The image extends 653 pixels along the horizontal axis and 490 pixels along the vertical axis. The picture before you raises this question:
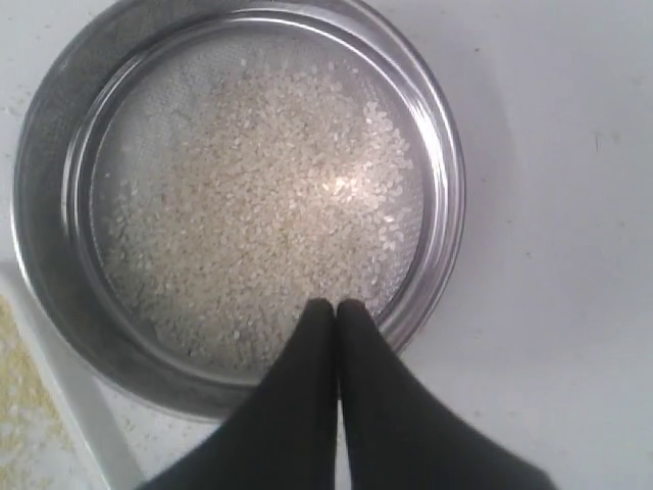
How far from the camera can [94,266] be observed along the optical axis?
10.32 inches

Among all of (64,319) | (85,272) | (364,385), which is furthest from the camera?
(85,272)

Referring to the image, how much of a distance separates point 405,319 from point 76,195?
179 millimetres

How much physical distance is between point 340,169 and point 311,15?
79 mm

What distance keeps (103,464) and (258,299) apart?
4.70 inches

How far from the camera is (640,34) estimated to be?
0.820ft

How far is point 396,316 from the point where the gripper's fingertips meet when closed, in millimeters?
130

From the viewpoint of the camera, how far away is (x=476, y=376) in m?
0.252

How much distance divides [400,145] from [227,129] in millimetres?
91

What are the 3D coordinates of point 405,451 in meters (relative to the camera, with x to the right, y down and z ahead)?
(0.010, 0.029, 0.065)

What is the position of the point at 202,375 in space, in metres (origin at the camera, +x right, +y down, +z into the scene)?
(-0.063, 0.077, 0.257)

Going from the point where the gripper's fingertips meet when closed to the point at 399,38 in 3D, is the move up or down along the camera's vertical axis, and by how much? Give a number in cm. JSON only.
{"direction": "up", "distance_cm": 11.4}

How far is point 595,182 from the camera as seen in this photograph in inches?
9.84

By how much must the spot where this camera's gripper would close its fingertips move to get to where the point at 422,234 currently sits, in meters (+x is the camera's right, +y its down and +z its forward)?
(0.047, -0.029, 0.132)

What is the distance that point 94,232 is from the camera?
26.8 centimetres

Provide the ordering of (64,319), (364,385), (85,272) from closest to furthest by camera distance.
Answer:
(364,385) < (64,319) < (85,272)

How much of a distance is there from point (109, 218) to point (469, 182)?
18.9 centimetres

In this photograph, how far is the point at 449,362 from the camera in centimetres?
25.4

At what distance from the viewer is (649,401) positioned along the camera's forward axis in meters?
0.244

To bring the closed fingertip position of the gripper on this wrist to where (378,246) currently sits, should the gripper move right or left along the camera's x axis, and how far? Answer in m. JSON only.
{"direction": "right", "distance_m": 0.025}

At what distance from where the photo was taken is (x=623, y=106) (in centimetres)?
25.0

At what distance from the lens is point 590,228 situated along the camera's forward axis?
24.9 centimetres

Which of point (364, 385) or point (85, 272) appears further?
point (85, 272)

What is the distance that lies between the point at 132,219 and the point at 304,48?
12.8 cm

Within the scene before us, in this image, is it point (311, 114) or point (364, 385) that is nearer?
point (364, 385)

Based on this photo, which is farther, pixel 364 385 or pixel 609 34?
pixel 609 34

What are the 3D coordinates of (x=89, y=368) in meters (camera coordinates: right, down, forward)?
(-0.103, 0.063, 0.221)
